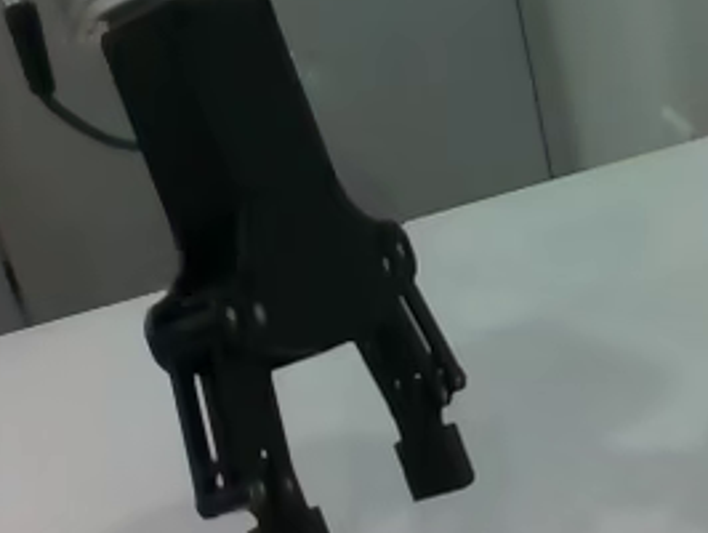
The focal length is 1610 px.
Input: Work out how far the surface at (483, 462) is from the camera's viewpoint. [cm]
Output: 58.8 cm.
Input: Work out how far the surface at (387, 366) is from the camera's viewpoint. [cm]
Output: 45.4 cm.
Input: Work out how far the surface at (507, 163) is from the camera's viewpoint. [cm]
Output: 168.6 cm.
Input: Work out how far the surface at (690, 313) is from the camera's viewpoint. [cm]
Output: 65.5 cm.
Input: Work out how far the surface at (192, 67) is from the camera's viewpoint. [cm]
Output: 40.1 cm.
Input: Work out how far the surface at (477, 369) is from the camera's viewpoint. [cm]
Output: 65.4 cm.
